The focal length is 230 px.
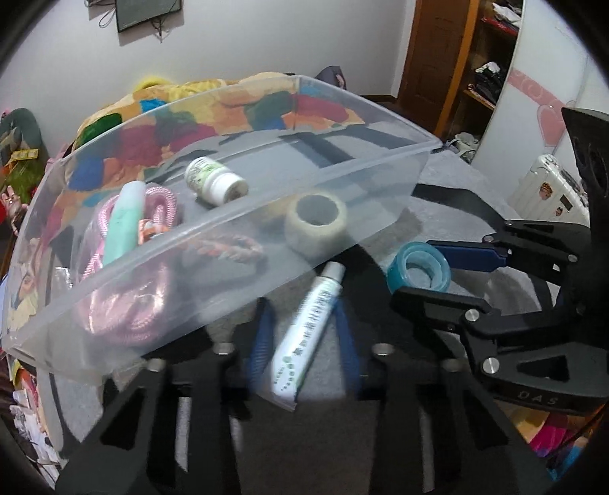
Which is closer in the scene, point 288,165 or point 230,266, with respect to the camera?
point 230,266

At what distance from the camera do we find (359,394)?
0.225 ft

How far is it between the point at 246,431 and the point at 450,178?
0.281 m

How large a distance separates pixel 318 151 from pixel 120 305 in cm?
21.3

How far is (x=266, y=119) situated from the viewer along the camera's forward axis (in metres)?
0.207

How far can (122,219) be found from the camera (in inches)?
4.02

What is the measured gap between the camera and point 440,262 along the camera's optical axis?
12.3 centimetres

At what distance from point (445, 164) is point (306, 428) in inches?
11.24

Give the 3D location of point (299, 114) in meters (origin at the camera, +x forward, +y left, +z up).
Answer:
(0.217, 0.005, 0.137)

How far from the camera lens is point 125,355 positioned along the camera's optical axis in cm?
8.8

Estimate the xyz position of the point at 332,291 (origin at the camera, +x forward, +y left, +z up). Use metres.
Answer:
(0.121, -0.015, -0.024)

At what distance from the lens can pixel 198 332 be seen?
0.113 m

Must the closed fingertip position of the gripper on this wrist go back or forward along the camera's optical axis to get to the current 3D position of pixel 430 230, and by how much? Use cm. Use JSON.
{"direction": "forward", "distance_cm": 3.6}

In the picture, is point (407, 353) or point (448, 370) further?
point (407, 353)

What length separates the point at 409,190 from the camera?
143mm

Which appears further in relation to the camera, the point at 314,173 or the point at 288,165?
the point at 288,165

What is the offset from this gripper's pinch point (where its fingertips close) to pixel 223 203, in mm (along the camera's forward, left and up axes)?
(18, 54, 63)

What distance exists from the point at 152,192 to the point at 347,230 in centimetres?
13.4

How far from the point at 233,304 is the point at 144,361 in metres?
0.066

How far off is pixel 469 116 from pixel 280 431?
5.730ft

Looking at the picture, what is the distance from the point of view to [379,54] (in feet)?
4.923

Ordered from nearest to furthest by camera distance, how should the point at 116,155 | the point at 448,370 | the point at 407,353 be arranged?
the point at 448,370, the point at 407,353, the point at 116,155

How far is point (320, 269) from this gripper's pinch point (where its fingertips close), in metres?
0.025

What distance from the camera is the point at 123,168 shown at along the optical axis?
150 millimetres

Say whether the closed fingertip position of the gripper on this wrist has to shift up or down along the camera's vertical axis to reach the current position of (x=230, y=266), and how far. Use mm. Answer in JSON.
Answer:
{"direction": "up", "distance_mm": 27}

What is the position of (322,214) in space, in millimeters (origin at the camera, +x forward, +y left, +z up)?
(102, -8, 14)

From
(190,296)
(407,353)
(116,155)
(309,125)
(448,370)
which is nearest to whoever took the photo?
(448,370)
